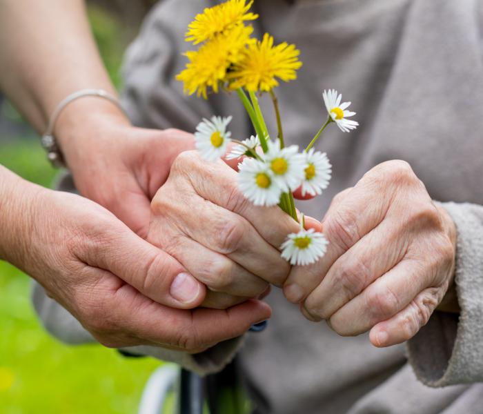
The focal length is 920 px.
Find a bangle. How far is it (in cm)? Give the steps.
Pixel: (63, 103)
Edge pixels: (45, 150), (99, 89)
Span in the image = sqrt((99 - 45)**2 + (150 - 89)**2) = 81 px
Real span ~ 5.5 cm
Depth = focal length * real span / span in the image = 920 * 5.5 / 81 = 62.5 cm
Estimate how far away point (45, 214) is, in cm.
49.6
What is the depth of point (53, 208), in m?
0.494
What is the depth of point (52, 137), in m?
0.624
